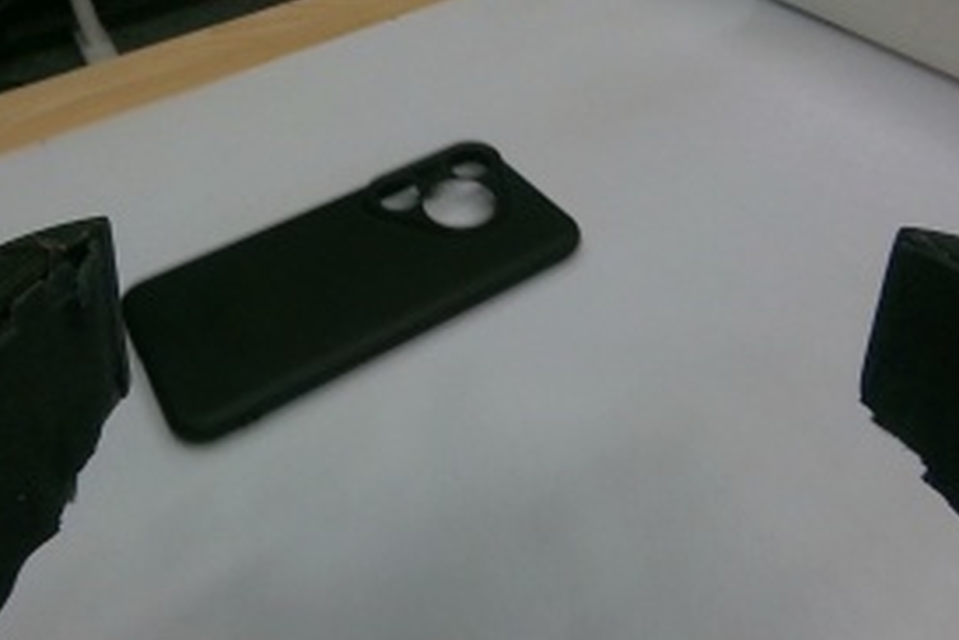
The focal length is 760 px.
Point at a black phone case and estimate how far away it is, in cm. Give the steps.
Pixel: (257, 320)
Opposite edges: (149, 373), (543, 198)
Size in the image = √((543 - 149)² + (373 - 198)²) = 431 px
True size ≈ 15.9 cm
Depth = focal length · true size / size in the image = 760 · 15.9 / 431 = 28.0 cm
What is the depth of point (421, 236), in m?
0.292
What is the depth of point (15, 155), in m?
0.359
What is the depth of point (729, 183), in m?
0.322
